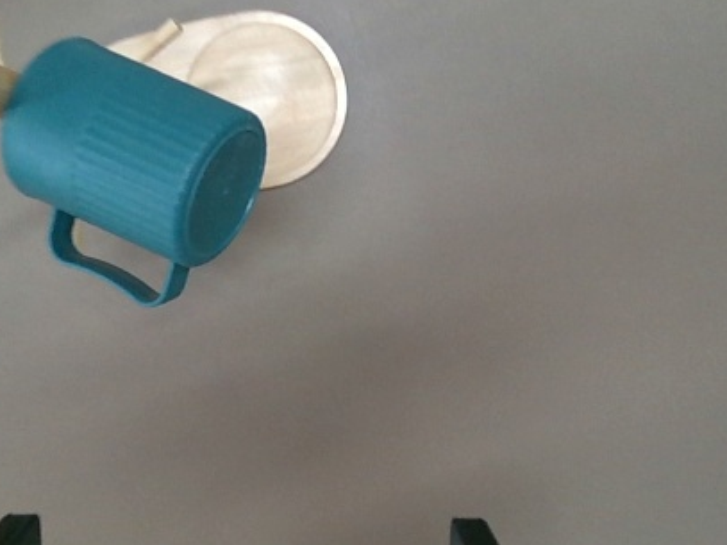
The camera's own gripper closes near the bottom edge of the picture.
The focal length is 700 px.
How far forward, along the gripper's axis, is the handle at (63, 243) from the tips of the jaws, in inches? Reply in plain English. Moving straight along its axis, the tool tip reaches the level of the handle at (63, 243) after 9.8 inches.
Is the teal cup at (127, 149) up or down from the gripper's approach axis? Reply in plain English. In the end effector's frame, pointing straight at the teal cup at (127, 149) requires the gripper to move up.
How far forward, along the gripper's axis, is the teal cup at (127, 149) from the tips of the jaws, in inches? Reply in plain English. Moving straight along its axis, the tool tip reaches the level of the teal cup at (127, 149) after 5.6 inches.
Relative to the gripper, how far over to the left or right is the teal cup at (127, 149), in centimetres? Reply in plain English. Compared with the fingertips, the teal cup at (127, 149) sits off to the side by 6.1 centimetres to the left.
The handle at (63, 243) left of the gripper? yes
